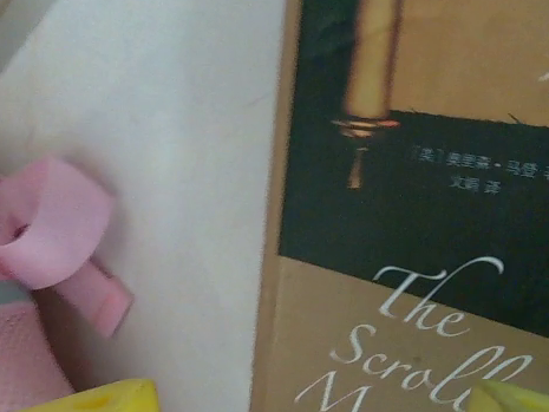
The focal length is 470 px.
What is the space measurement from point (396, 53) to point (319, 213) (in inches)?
1.71

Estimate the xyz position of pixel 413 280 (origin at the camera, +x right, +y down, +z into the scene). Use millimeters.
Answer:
(34, 18, 111)

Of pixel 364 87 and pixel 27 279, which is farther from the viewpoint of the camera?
pixel 27 279

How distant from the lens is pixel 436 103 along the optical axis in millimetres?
104

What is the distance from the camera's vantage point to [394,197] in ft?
0.364

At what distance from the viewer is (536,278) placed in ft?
0.312

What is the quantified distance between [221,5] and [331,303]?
100 millimetres

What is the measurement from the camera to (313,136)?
0.123m

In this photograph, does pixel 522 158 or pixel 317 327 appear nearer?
pixel 522 158

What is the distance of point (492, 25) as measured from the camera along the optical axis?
0.096 meters

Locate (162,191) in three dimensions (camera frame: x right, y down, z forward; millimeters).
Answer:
(-41, -5, 175)

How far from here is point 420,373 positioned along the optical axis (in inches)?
4.42

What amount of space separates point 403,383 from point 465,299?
2.9 centimetres

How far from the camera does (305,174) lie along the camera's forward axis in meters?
0.126

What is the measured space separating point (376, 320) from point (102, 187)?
131 mm

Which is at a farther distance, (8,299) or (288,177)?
(8,299)

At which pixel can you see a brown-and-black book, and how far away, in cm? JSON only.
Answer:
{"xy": [463, 190], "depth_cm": 10.2}

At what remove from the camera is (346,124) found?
0.384 feet
